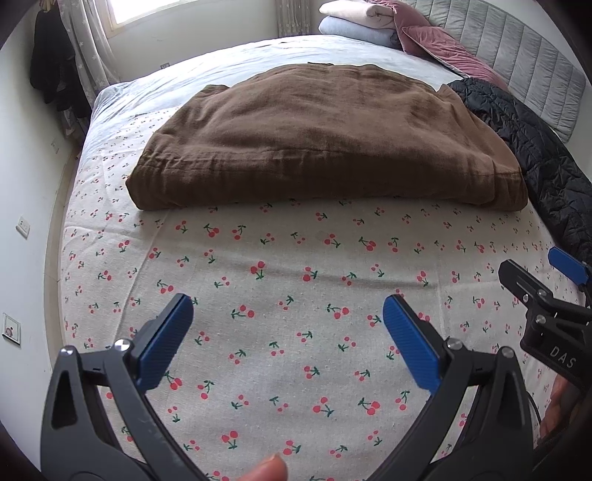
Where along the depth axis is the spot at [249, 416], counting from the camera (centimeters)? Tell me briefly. About 13.1 centimetres from the camera.
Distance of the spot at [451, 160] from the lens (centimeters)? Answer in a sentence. The camera is 21.3 centimetres from the spot at [451, 160].
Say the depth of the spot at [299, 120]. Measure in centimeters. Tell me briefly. Depth: 24.5 centimetres.
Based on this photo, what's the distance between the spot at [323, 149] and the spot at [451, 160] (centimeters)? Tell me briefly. Close to 16.3 centimetres.
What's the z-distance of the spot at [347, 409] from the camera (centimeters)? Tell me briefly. Roughly 13.2 centimetres.
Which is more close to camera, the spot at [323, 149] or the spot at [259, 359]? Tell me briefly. the spot at [259, 359]
